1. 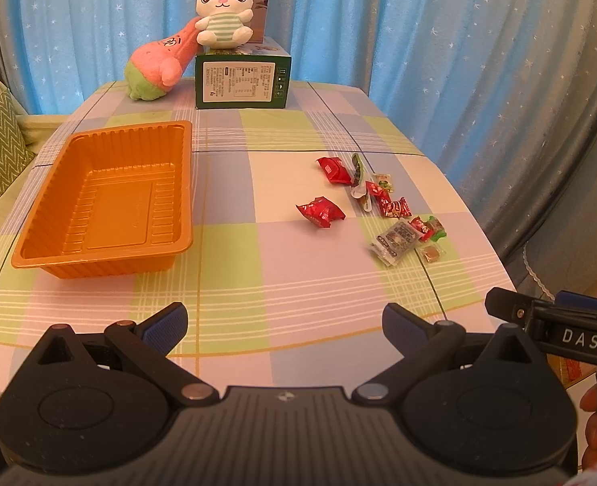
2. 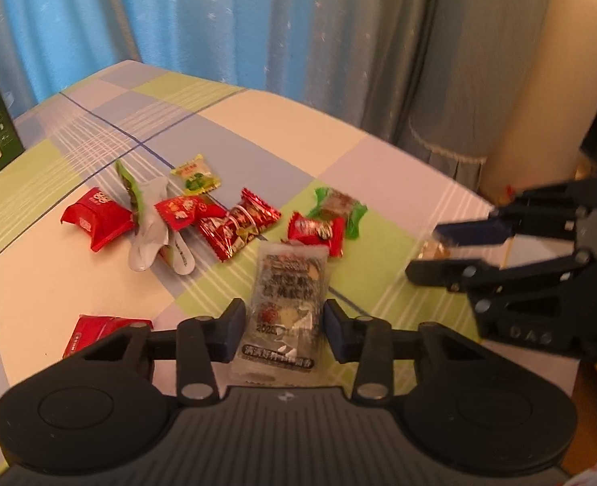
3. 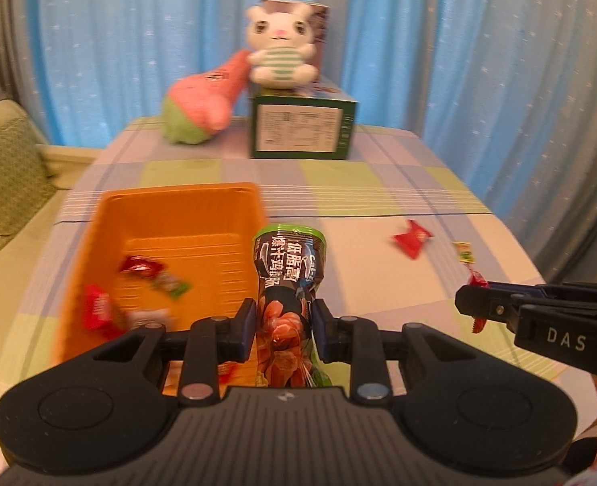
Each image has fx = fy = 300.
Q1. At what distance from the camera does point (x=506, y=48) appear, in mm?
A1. Point (x=506, y=48) appears at a camera distance of 583 millimeters.

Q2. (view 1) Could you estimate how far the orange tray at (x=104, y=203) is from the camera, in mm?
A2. The orange tray at (x=104, y=203) appears at a camera distance of 366 millimeters.

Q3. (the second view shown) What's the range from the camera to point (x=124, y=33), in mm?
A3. Relative to the camera, point (x=124, y=33) sits at a depth of 436 millimeters.

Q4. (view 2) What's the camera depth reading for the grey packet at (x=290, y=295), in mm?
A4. Relative to the camera, the grey packet at (x=290, y=295) sits at a depth of 158 millimeters.

